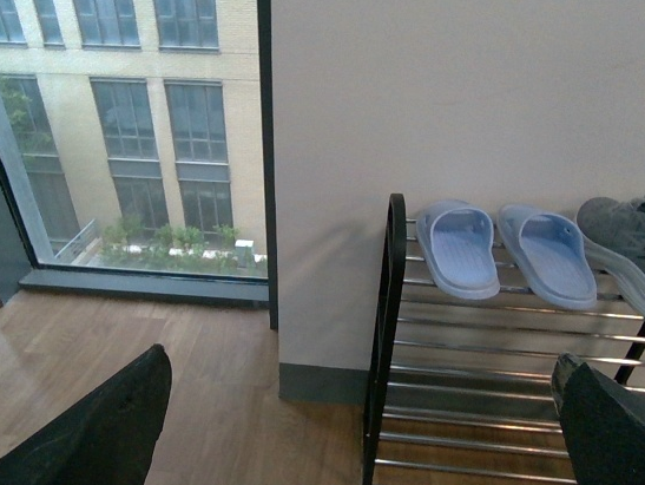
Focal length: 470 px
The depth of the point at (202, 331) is 125.8 cm.
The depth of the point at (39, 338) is 125.0 cm.
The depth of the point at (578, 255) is 60.2 cm.
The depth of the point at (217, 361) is 115.1 cm.
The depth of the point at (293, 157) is 71.6 cm.
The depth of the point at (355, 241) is 76.9 cm.
